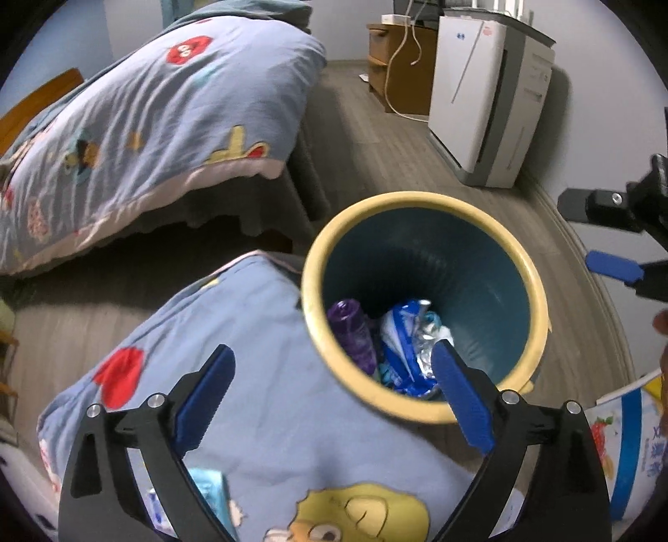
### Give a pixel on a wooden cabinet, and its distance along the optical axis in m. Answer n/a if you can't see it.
<401, 63>, 0.847m

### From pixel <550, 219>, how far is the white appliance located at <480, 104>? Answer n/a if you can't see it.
0.430m

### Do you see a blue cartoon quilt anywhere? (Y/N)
Y

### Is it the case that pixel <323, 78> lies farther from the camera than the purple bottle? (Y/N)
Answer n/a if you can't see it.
Y

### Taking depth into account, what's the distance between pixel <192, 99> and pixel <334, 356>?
0.336m

